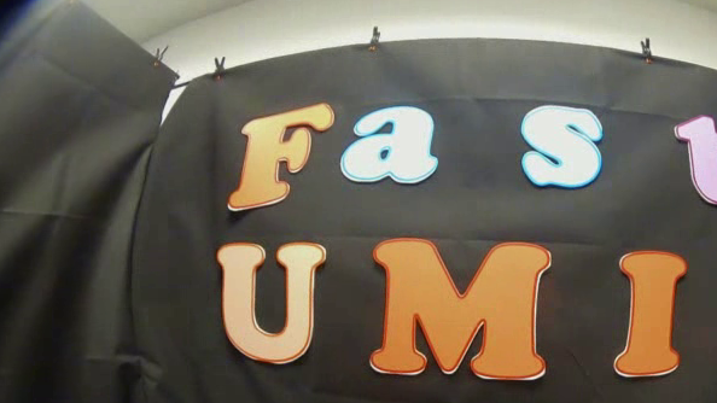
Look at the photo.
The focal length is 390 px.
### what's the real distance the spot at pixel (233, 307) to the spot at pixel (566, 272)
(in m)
0.797 metres

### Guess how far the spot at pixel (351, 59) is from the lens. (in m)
1.125 metres

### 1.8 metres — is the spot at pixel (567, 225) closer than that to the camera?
yes

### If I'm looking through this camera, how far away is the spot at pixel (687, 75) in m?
0.847 metres

